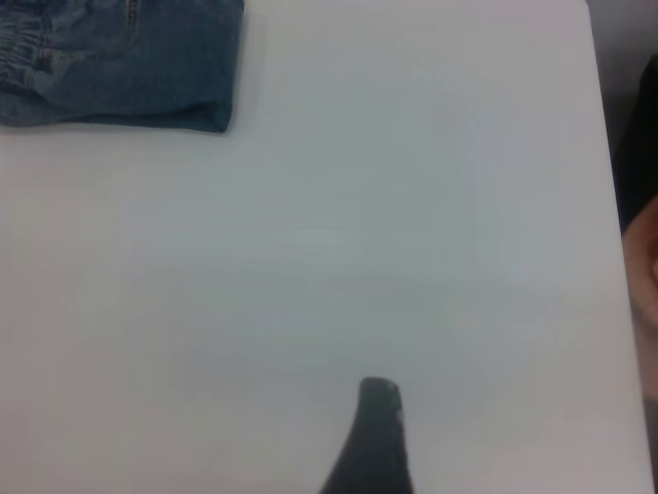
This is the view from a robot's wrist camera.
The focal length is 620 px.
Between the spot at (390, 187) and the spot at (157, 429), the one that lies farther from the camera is the spot at (390, 187).
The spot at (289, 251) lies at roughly 48.5 centimeters from the camera.
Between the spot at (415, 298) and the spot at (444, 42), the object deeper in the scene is the spot at (444, 42).
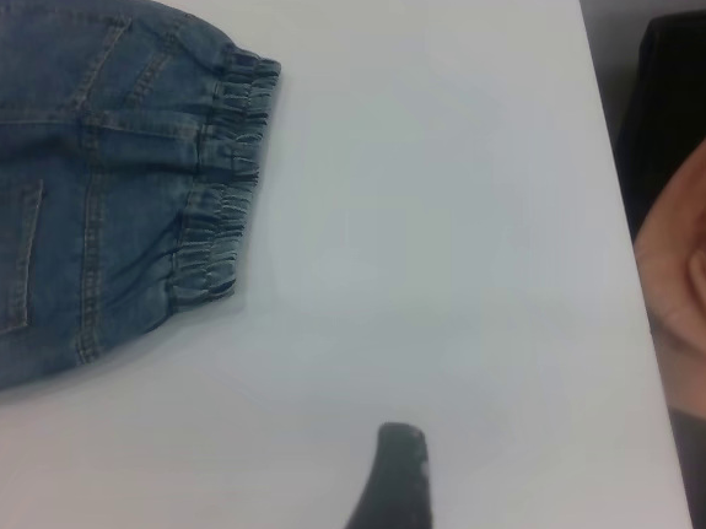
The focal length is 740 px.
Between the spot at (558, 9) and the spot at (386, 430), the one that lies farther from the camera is the spot at (558, 9).
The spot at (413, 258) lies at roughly 49.4 centimeters from the camera.
